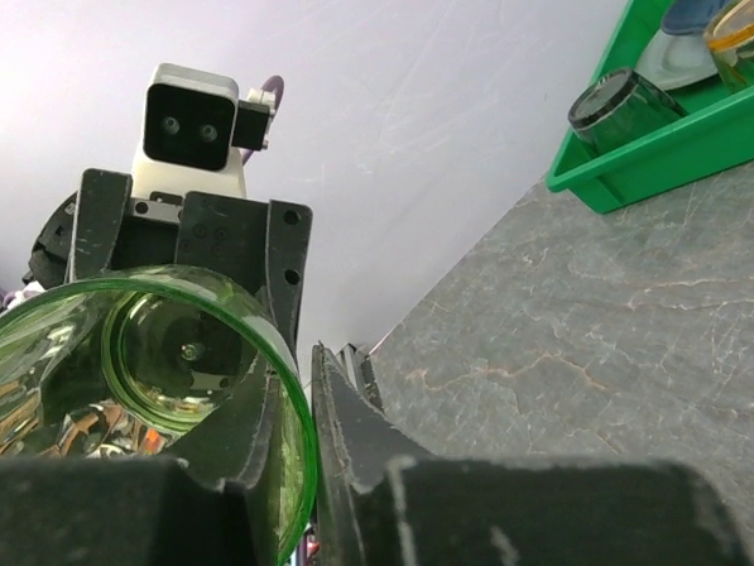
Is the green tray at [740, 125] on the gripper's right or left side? Right.
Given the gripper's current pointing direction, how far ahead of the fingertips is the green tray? Approx. 25.6 centimetres.
